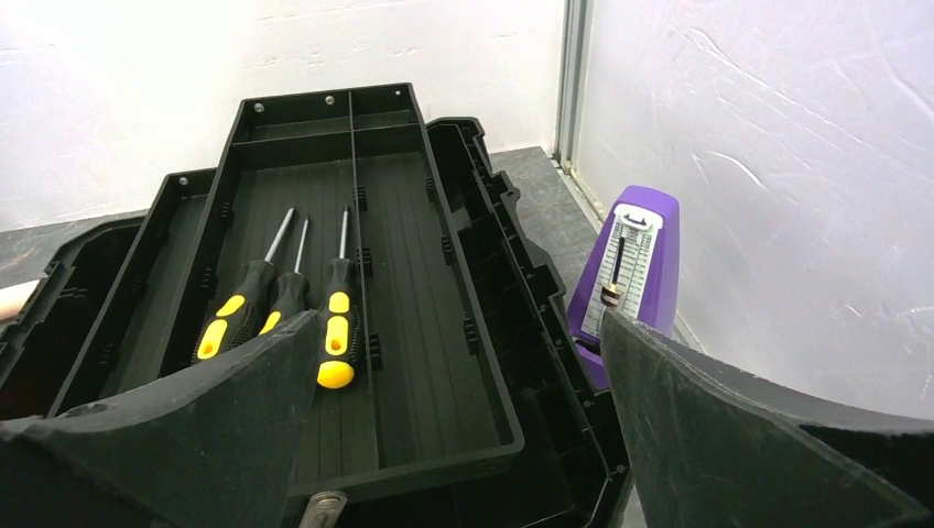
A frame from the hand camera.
Am I, at my fingertips, closer than 0.045 meters to the toolbox located at (x=468, y=424)? (Y/N) N
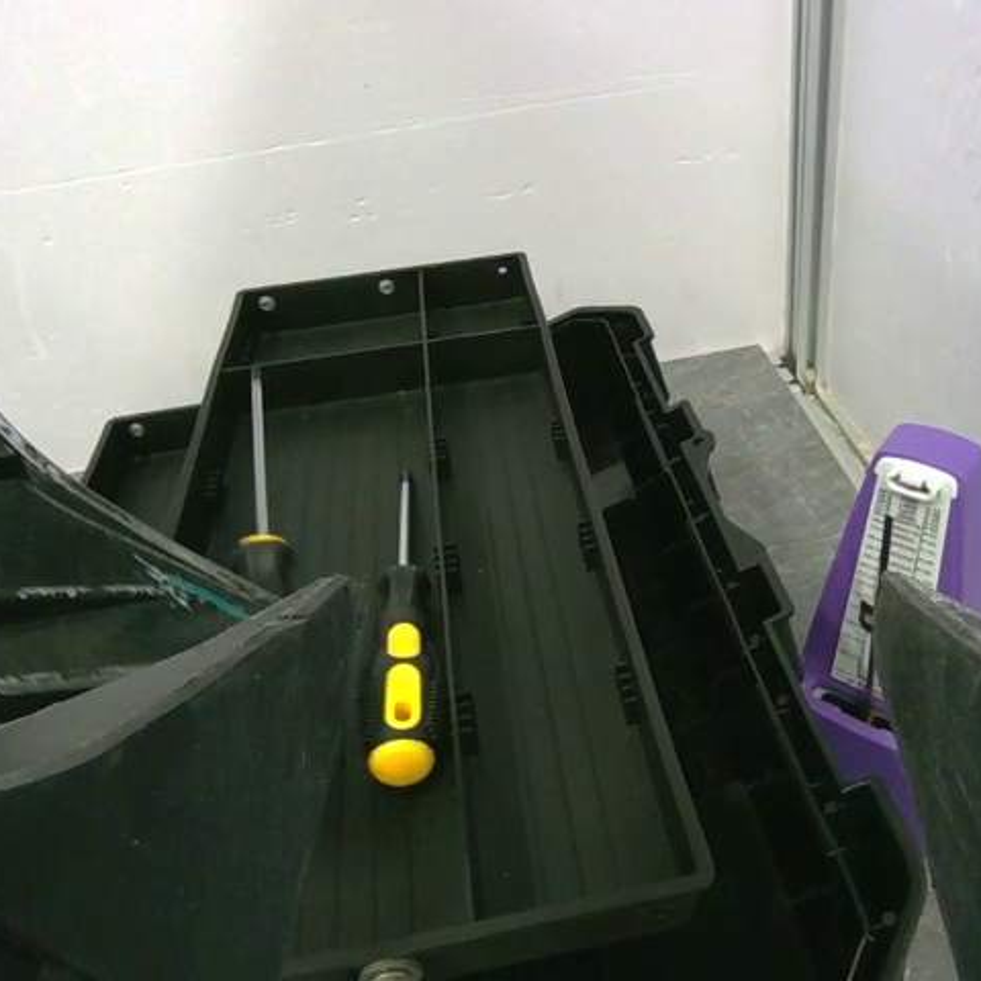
Am I, at my fingertips, closer than 0.2 meters to the black plastic toolbox located at (x=471, y=877)? (Y/N) Y
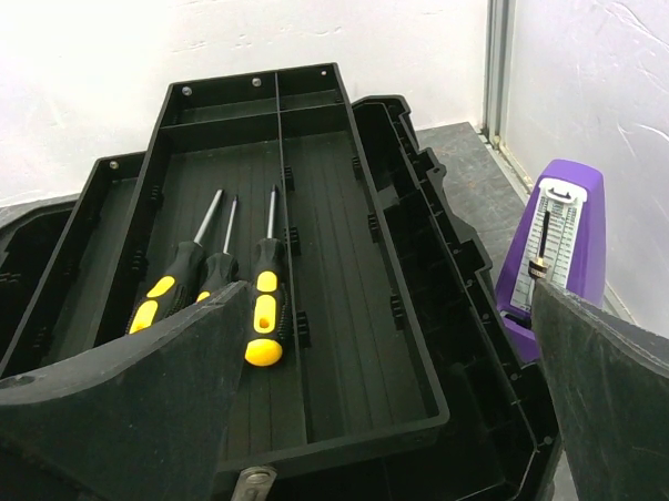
Am I, at my fingertips, closer than 0.04 meters to the toolbox located at (x=402, y=406)? (Y/N) N
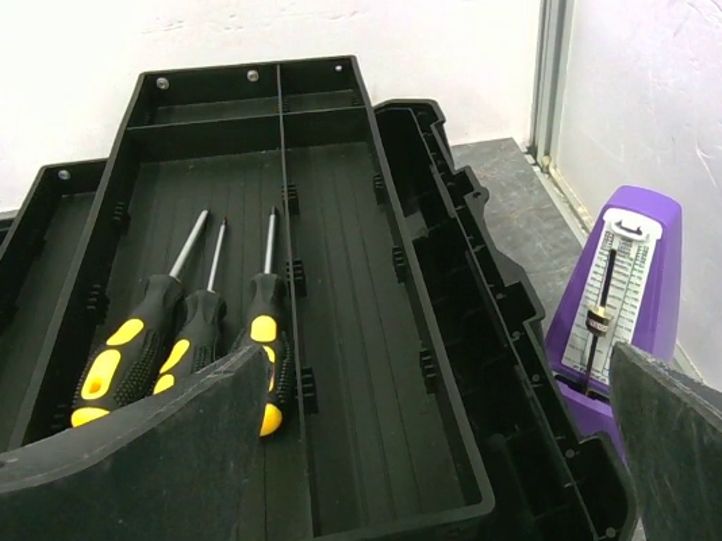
Am I, at my fingertips, closer than 0.044 meters to the toolbox located at (x=430, y=474)? (Y/N) N
